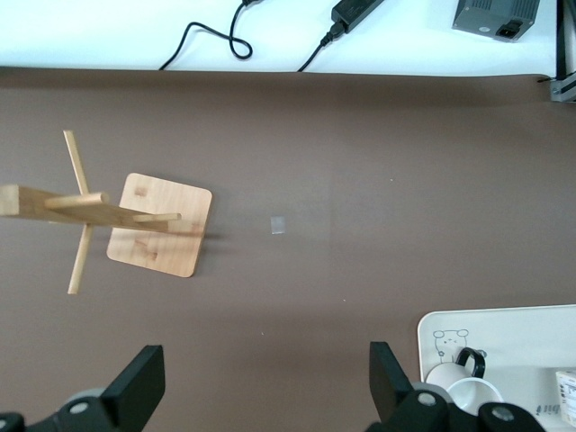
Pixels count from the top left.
the spot at pixel x=36, y=281 vs the wooden rack located at x=125, y=220, which is further away
=> the spot at pixel x=36, y=281
How far is the spot at pixel x=191, y=139 from me, looking through this camera?
=> roughly 0.639 metres
Less than 0.3 metres from the camera: is that where the spot at pixel x=488, y=272 is? Reply YES or NO.
=> NO
distance camera the spot at pixel x=378, y=203
=> roughly 0.617 metres
From where this photo was taken, how far away is the spot at pixel x=312, y=413?
=> roughly 0.592 metres
Give me the depth of the spot at pixel x=118, y=261.
=> roughly 0.623 metres
From where this photo was taken, how far away is the spot at pixel x=306, y=39?
=> roughly 0.655 metres
